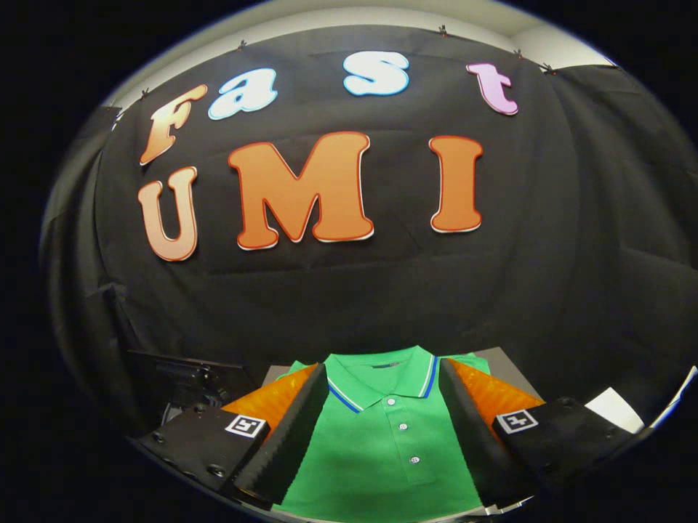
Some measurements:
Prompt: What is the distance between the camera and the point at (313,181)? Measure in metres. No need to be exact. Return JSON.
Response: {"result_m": 0.59}

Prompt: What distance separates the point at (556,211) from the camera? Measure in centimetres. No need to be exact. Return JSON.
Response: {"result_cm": 57}

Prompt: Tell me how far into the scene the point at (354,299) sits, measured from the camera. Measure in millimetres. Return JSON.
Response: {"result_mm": 689}

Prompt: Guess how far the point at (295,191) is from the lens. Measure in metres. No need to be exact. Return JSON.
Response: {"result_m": 0.59}

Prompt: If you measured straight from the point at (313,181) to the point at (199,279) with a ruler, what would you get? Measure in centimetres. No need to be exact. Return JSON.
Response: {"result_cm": 53}

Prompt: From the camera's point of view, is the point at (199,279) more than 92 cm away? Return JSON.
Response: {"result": false}

